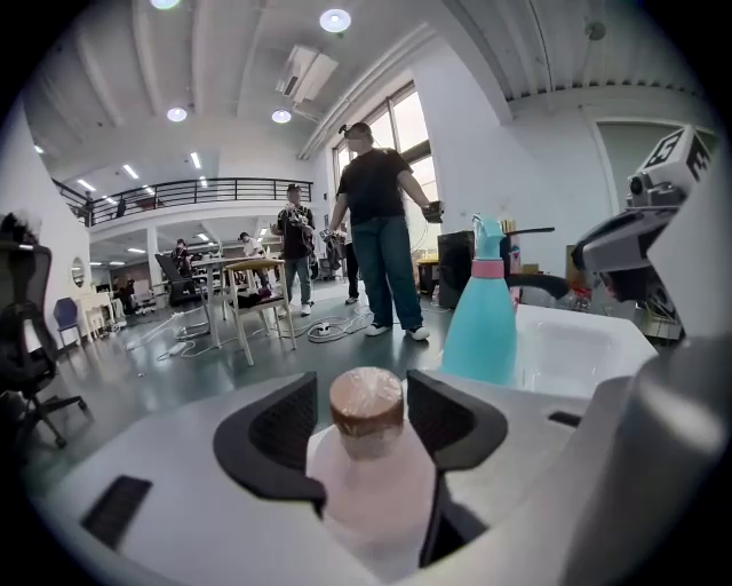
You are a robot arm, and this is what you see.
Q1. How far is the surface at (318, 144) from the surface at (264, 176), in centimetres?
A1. 205.5

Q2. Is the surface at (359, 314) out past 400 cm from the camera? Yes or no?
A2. no

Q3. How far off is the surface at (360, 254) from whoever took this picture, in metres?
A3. 1.364

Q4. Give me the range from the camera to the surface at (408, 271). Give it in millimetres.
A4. 1253

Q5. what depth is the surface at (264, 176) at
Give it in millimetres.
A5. 4549

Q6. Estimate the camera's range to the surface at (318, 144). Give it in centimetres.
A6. 463.4

